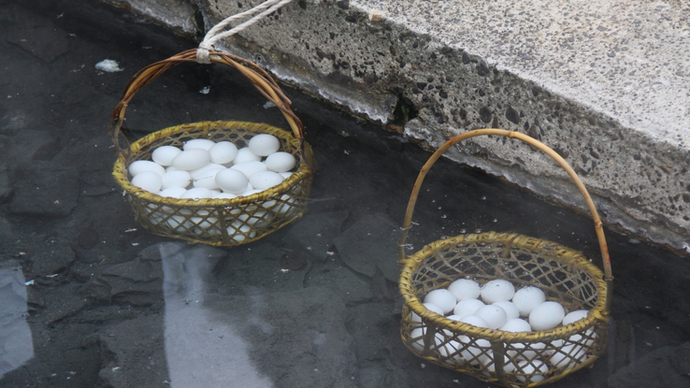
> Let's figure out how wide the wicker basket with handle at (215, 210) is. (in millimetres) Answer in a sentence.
The real width of the wicker basket with handle at (215, 210) is roughly 325 millimetres.
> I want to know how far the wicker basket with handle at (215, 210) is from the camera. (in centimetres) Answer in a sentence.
The camera sees the wicker basket with handle at (215, 210) at a depth of 134.2 centimetres.
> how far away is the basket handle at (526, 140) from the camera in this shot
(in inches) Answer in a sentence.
The distance from the camera to the basket handle at (526, 140) is 44.9 inches.
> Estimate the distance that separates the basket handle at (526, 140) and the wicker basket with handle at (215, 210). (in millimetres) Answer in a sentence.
The vector from the basket handle at (526, 140) to the wicker basket with handle at (215, 210) has a length of 528 millimetres.
